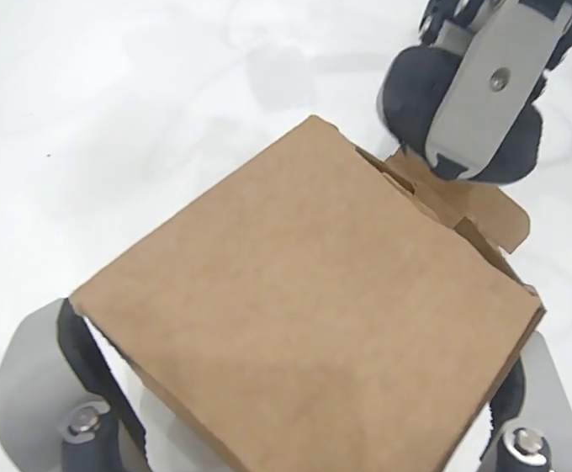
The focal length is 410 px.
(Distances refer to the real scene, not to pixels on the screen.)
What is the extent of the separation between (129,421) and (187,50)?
220mm

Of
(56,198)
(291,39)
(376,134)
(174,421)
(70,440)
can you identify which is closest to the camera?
(70,440)

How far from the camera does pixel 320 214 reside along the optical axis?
10.2cm

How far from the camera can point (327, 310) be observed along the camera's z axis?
0.090m

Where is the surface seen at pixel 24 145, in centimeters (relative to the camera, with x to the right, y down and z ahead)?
(-12.1, -4.1, 20.0)

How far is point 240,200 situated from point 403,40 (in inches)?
9.45

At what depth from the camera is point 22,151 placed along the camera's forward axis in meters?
0.198

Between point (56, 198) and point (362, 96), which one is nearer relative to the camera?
point (56, 198)

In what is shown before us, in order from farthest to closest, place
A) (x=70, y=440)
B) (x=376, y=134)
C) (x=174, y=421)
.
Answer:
(x=376, y=134), (x=174, y=421), (x=70, y=440)

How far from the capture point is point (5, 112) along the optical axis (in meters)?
0.209

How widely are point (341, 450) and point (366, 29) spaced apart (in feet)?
0.920

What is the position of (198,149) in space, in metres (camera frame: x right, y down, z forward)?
(-0.043, -0.042, 0.213)

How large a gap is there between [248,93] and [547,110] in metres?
0.202

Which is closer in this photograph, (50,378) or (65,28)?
(50,378)

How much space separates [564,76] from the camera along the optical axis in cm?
30.2

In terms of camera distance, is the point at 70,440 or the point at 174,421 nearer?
the point at 70,440

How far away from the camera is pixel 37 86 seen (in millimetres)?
221

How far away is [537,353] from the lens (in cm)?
9.6

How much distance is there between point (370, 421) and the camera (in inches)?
3.20

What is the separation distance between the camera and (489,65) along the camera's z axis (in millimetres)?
116

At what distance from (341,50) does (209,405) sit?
0.252 metres

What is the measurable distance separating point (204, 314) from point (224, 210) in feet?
0.090

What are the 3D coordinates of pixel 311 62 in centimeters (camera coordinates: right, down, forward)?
(1.6, -10.3, 26.2)
